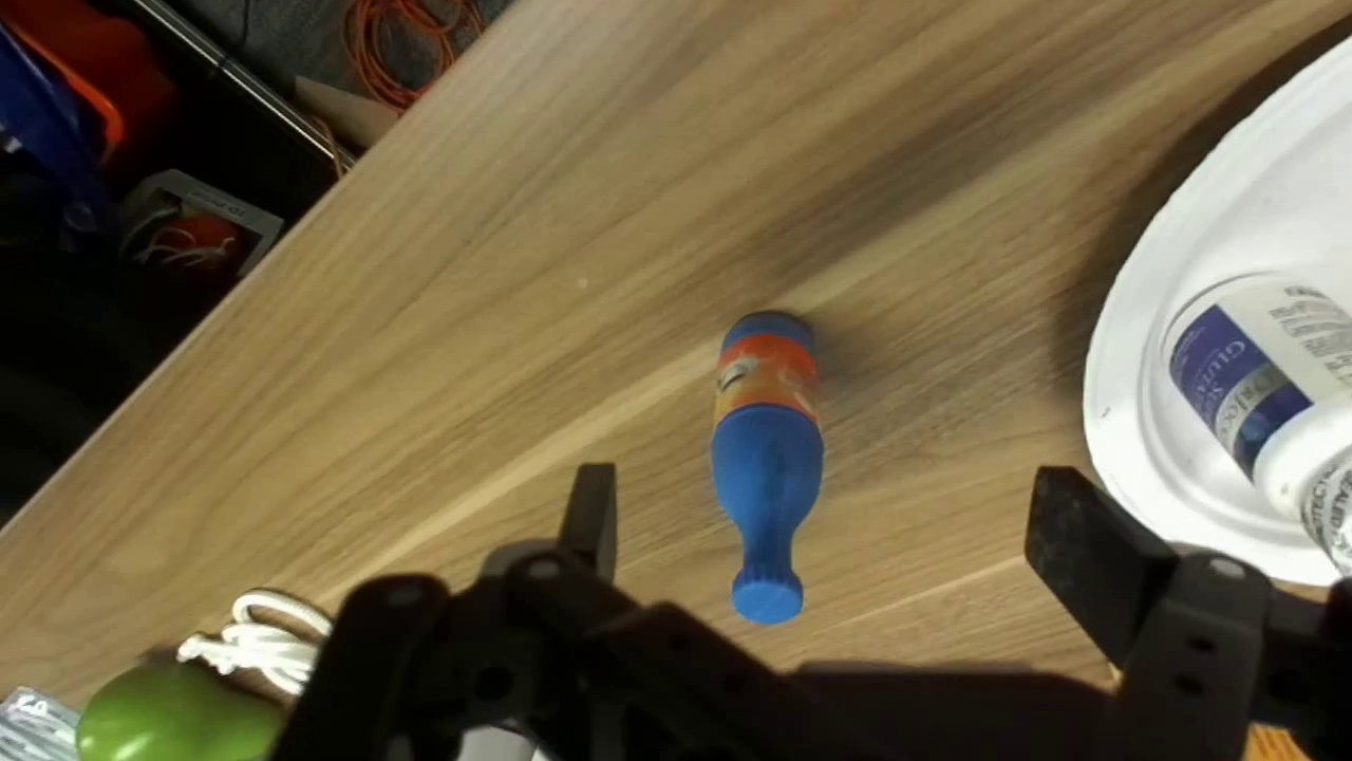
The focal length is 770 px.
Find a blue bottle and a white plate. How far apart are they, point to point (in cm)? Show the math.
Blue bottle: pixel (767, 437), depth ≈ 21.4 cm
White plate: pixel (1255, 218), depth ≈ 22.5 cm
Offset across the image ≈ 15.6 cm
Depth offset = 22.5 - 21.4 = 1.1 cm
Total distance = √(offset across the image² + depth offset²) = √(15.6² + 1.1²) = 15.6 cm
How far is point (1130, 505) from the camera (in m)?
0.274
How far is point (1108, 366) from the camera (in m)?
0.238
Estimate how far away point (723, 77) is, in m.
0.219
